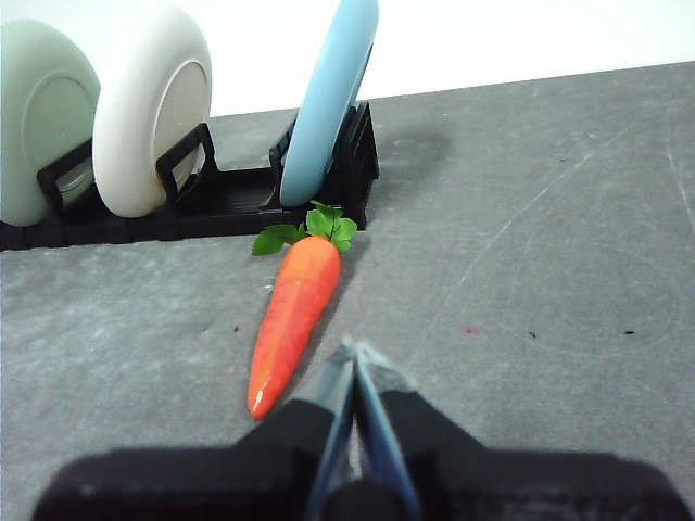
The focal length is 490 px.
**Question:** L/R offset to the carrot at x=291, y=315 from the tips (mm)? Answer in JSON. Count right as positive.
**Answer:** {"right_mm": -40}

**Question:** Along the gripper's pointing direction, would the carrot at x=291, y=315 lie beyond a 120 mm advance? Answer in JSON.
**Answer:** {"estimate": true}

